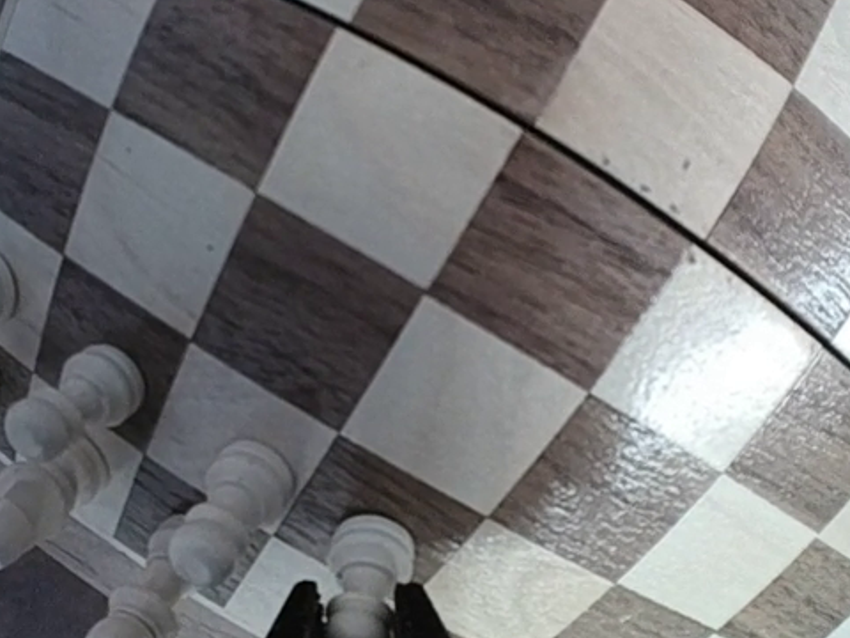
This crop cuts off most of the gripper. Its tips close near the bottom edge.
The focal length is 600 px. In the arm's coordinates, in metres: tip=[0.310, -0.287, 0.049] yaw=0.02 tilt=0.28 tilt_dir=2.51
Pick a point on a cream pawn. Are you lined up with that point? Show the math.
Cream pawn: at (367, 557)
Where the gripper would land: (361, 609)
Offset right in the picture ≈ -0.001 m
Offset up in the picture ≈ 0.007 m
Picture right, in the arm's axes = (cos(yaw), sin(yaw)) = (cos(0.02), sin(0.02)) = (1.000, 0.020)
Picture up, in the arm's axes = (-sin(yaw), cos(yaw)) = (-0.020, 1.000)
Move = offset right * picture right + offset up * picture up = -0.001 * (1.000, 0.020) + 0.007 * (-0.020, 1.000) = (-0.001, 0.007) m
Target = tip + move = (0.310, -0.287) + (-0.001, 0.007) = (0.309, -0.280) m
Length of the move = sqrt((-0.001)^2 + 0.007^2) = 0.007 m
Lined up (within 0.02 m)? 0.007 < 0.02, so yes
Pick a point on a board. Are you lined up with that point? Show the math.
Board: at (480, 211)
Where the gripper would land: (361, 609)
Offset right in the picture ≈ 0.014 m
Offset up in the picture ≈ 0.066 m
Picture right, in the arm's axes = (cos(yaw), sin(yaw)) = (cos(0.02), sin(0.02)) = (1.000, 0.020)
Picture up, in the arm's axes = (-sin(yaw), cos(yaw)) = (-0.020, 1.000)
Move = offset right * picture right + offset up * picture up = 0.014 * (1.000, 0.020) + 0.066 * (-0.020, 1.000) = (0.013, 0.066) m
Target = tip + move = (0.310, -0.287) + (0.013, 0.066) = (0.323, -0.221) m
Length of the move = sqrt(0.013^2 + 0.066^2) = 0.067 m
Lined up (within 0.02 m)? 0.067 >= 0.02, so no
